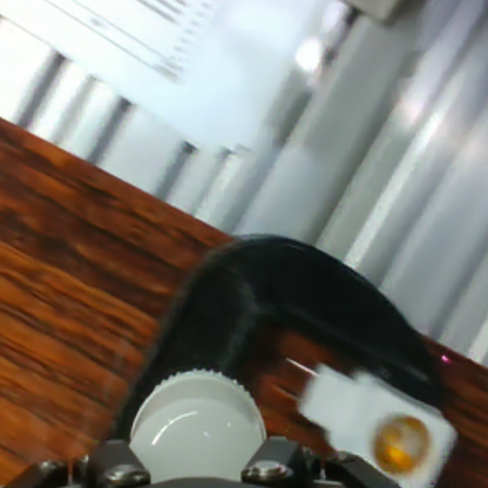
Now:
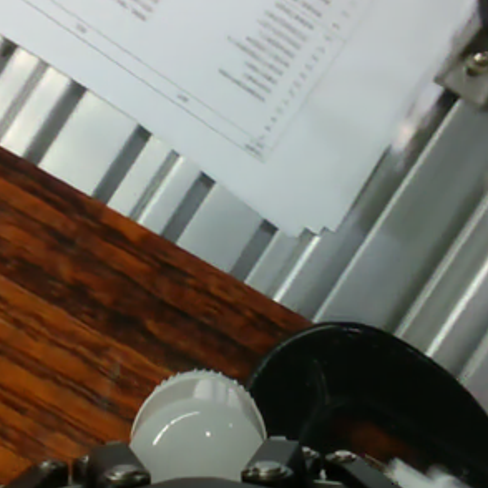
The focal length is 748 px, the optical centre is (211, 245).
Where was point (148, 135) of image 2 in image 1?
[63, 59]
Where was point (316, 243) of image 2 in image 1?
[233, 160]
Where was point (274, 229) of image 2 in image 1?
[193, 149]
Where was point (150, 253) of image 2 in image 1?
[74, 177]
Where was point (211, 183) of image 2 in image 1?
[129, 106]
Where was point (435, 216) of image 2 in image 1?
[349, 130]
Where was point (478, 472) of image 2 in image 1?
[395, 369]
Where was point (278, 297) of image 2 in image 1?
[201, 215]
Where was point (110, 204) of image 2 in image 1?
[31, 130]
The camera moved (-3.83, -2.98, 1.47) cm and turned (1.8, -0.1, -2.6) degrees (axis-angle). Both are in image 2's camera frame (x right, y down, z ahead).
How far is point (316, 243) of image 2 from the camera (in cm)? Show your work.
Same point in image 1: (233, 160)
Lens distortion: small
Corrected for the turn = (233, 160) rotated by (-1.8, 0.1, 2.6) degrees = (238, 185)
Disparity in x = 238 − 316 = -78 px
Pixels from centre = 238 − 211 = 27 px
Depth = (focal length × move right − pixels from centre × move ahead) ÷ disparity = (748 × (-3.83) − 27 × 1.47) ÷ (-78) = (-2864.84 − 39.69) ÷ (-78) = -2904.53 ÷ (-78) = 37.2 cm
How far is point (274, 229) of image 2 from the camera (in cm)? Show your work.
Same point in image 1: (193, 149)
Lens distortion: small
Corrected for the turn = (193, 149) rotated by (-1.8, 0.1, 2.6) degrees = (198, 172)
Disparity in x = 198 − 274 = -76 px
Pixels from centre = 198 − 211 = -13 px
Depth = (focal length × move right − pixels from centre × move ahead) ÷ disparity = (748 × (-3.83) − (-13) × 1.47) ÷ (-76) = (-2864.84 − (-19.11)) ÷ (-76) = -2845.73 ÷ (-76) = 37.4 cm
